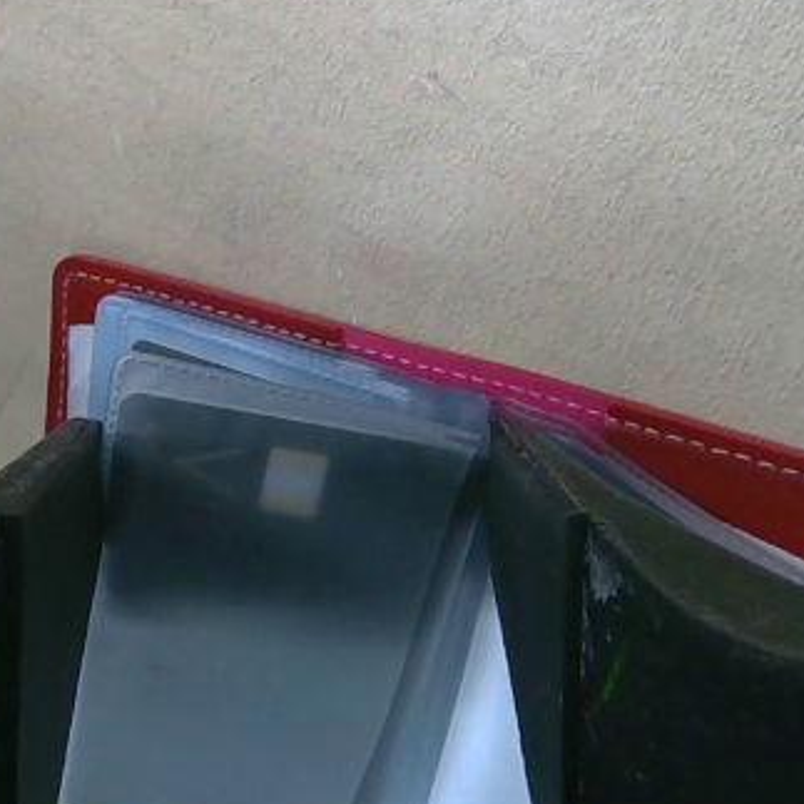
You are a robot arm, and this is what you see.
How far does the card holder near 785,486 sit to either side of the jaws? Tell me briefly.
It's 0.068m right.
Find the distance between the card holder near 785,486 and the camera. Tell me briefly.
Depth: 0.134m.
